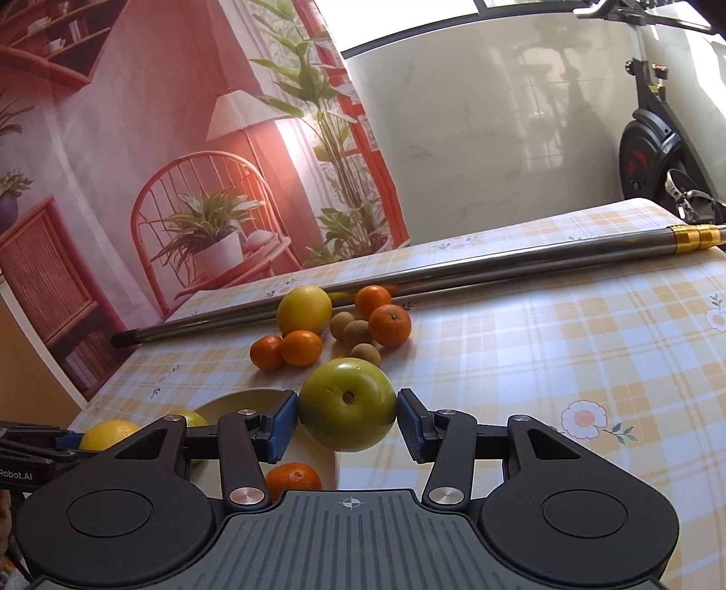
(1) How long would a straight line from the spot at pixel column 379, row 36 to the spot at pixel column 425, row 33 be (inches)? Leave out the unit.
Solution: 10.3
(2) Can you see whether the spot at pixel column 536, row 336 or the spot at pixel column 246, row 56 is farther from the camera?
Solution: spot at pixel column 246, row 56
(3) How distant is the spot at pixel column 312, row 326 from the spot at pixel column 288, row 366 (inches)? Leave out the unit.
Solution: 1.9
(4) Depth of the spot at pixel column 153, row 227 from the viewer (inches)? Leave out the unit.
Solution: 28.2
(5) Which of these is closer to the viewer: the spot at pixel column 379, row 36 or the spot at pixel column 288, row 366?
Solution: spot at pixel column 288, row 366
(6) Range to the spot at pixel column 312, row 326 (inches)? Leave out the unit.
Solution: 13.5
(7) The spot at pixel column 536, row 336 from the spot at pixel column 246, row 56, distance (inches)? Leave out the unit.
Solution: 41.0
